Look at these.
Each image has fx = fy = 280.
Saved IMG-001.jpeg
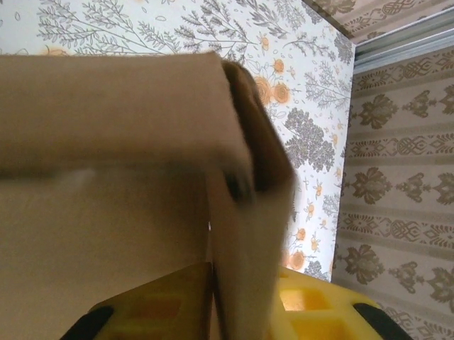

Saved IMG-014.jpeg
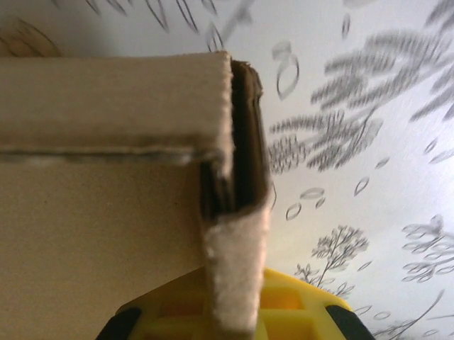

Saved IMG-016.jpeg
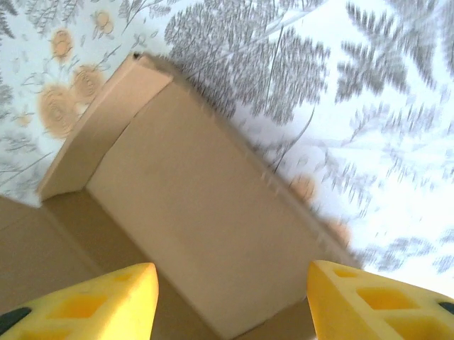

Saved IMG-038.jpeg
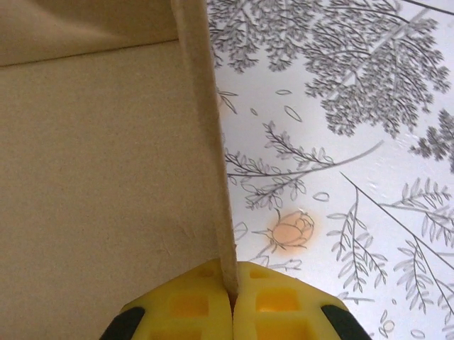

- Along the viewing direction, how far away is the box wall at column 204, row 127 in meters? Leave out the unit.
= 0.062
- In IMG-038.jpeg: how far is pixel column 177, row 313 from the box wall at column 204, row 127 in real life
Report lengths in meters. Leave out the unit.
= 0.046
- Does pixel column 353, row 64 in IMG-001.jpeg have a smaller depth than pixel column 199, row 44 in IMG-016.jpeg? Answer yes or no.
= No.
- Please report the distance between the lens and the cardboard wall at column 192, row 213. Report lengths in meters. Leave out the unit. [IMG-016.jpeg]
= 0.224
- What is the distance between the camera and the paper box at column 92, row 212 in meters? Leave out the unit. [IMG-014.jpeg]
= 0.088
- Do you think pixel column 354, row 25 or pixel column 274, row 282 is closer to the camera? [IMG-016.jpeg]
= pixel column 354, row 25
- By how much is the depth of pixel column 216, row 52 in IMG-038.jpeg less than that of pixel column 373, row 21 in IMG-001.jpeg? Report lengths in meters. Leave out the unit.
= 0.363
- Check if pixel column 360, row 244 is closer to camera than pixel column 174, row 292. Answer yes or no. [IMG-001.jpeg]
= No.
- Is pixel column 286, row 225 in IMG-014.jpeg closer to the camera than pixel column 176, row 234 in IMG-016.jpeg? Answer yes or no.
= Yes.
